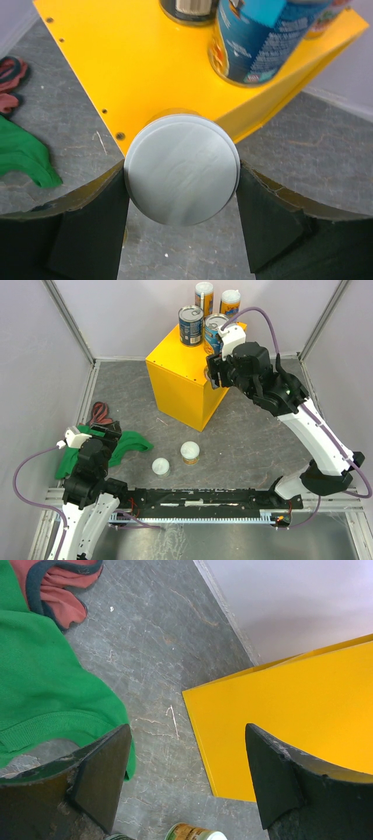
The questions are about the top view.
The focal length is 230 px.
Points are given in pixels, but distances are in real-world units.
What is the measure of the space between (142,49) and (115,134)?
10.3cm

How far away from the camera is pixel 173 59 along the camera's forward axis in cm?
25.3

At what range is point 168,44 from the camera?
0.849 ft

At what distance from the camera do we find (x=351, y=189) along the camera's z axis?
0.58m

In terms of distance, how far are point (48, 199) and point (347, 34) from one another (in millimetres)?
634

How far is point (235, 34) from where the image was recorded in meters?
0.19

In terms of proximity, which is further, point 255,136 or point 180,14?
point 255,136

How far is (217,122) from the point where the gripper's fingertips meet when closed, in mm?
110

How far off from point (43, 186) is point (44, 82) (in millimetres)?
293

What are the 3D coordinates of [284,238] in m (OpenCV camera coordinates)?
(0.032, 0.032, 0.074)

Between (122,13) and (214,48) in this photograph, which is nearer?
(214,48)

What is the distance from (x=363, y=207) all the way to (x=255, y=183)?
0.64 meters

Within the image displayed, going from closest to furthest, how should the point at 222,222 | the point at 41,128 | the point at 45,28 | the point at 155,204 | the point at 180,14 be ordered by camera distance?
the point at 155,204 < the point at 180,14 < the point at 222,222 < the point at 41,128 < the point at 45,28

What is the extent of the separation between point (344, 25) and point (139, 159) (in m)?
0.32

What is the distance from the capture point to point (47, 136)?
56.9 cm

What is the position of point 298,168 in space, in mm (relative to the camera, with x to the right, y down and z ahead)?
(291, 72, 589)

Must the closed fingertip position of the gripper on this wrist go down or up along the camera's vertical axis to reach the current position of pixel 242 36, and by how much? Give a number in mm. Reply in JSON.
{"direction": "up", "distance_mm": 102}

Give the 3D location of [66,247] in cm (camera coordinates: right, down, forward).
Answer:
(-3.4, 3.1, 6.4)

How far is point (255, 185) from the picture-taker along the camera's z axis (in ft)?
0.34

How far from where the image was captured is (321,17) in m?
0.24

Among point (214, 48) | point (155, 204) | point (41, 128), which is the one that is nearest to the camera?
point (155, 204)

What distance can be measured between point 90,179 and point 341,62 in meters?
0.68

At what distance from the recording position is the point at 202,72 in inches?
9.86

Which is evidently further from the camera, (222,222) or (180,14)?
(222,222)

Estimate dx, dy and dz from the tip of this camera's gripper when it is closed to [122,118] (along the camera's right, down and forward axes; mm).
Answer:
(-62, -39, 77)

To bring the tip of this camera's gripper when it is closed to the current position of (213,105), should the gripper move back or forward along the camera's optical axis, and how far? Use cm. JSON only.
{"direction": "forward", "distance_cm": 8.9}

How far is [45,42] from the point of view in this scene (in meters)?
0.65
